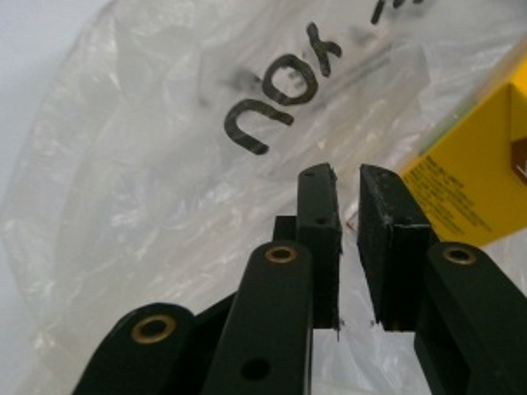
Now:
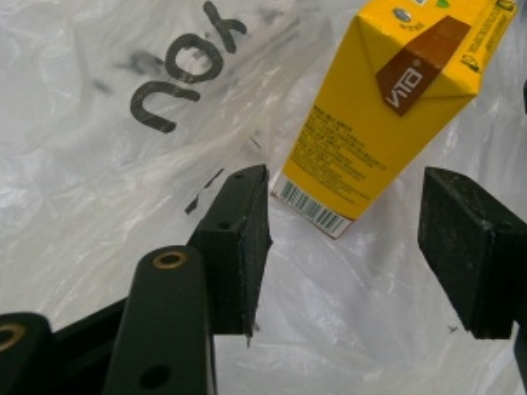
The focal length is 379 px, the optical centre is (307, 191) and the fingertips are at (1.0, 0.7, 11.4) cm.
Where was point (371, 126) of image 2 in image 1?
[488, 188]
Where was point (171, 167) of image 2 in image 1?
[265, 195]
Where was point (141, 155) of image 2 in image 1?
[230, 174]
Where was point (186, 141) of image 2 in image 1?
[277, 167]
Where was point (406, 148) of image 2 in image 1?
[521, 217]
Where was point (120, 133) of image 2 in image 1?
[212, 149]
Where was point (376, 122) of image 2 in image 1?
[495, 186]
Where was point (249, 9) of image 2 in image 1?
[346, 31]
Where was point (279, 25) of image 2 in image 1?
[371, 50]
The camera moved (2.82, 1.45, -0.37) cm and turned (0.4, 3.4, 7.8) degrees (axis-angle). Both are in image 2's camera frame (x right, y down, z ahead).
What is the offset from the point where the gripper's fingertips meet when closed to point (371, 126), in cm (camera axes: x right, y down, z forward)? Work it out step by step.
Same point in image 1: (488, 188)
Lens distortion: small
Without the rotation = (488, 188) rotated by (-0.4, -3.4, -7.8) degrees = (459, 168)
Parallax in x = 459 - 371 = 88 px
Pixels from centre = 459 - 307 = 152 px
Depth = (focal length * move right - pixels from centre * move ahead) / parallax = (379 * 2.82 - 152 * (-0.37)) / 88 = (1068.78 - (-56.24)) / 88 = 1125.02 / 88 = 12.8 cm
Right of the camera = (x - centre x) * depth / focal length = (371 - 307) * 12.8 / 379 = 2.2 cm
Down from the camera = (y - centre y) * depth / focal length = (126 - 191) * 12.8 / 379 = -2.2 cm
From the fingertips = (right, down, depth) - fingertips = (2.2, -2.2, 12.8) - (1.0, 0.7, 11.4) = (1.2, -2.9, 1.4) cm
Is that point where the fingertips would close? no
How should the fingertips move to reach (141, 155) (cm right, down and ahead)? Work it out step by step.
Same point in image 1: (230, 174)
Lens distortion: small
Without the rotation = (230, 174) rotated by (-0.4, -3.4, -7.8) degrees = (205, 189)
Parallax in x = 205 - 141 = 64 px
Pixels from centre = 205 - 307 = -102 px
Depth = (focal length * move right - pixels from centre * move ahead) / parallax = (379 * 2.82 - (-102) * (-0.37)) / 64 = (1068.78 - 37.74) / 64 = 1031.04 / 64 = 16.1 cm
Right of the camera = (x - centre x) * depth / focal length = (141 - 307) * 16.1 / 379 = -7.1 cm
Down from the camera = (y - centre y) * depth / focal length = (155 - 191) * 16.1 / 379 = -1.5 cm
From the fingertips = (right, down, depth) - fingertips = (-7.1, -1.5, 16.1) - (1.0, 0.7, 11.4) = (-8.1, -2.2, 4.7) cm
Is that point where the fingertips would close? no
